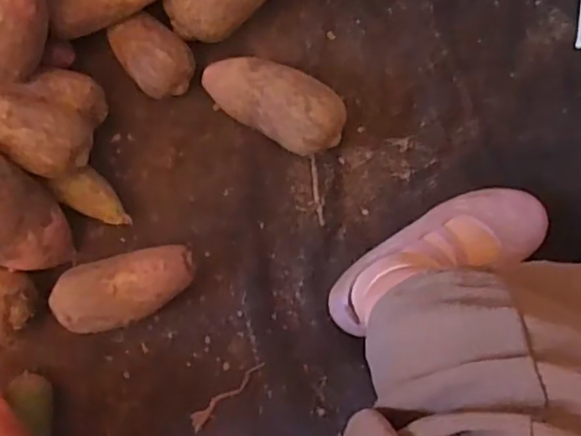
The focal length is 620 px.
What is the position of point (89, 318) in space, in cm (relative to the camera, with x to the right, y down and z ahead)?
(-19.2, 9.5, 60.4)

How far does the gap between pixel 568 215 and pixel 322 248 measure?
0.864 ft

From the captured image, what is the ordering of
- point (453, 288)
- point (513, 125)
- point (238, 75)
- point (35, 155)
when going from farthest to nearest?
point (513, 125) > point (238, 75) > point (35, 155) > point (453, 288)

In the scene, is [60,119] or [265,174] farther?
[265,174]

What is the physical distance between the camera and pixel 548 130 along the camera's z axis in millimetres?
682

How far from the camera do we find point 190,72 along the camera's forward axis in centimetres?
64.9

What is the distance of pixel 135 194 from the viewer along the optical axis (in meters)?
0.671

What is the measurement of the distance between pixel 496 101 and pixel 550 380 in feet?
1.667

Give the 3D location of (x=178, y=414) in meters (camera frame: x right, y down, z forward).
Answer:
(-0.114, 0.200, 0.655)

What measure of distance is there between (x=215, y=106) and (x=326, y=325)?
26.3 cm

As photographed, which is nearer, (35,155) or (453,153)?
(35,155)

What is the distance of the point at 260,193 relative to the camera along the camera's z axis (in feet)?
2.193

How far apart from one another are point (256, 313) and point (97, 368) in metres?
0.171

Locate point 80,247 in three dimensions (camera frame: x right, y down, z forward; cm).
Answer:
(-23.3, 3.2, 69.4)

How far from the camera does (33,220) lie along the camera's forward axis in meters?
0.585

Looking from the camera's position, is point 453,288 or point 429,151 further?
point 429,151

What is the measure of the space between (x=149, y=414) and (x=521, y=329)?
475mm

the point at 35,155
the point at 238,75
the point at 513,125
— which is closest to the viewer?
the point at 35,155

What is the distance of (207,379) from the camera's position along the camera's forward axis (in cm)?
66.0

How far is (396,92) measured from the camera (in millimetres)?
679

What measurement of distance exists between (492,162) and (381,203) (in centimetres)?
13.3

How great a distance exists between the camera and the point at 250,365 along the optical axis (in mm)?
661

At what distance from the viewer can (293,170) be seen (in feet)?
2.201
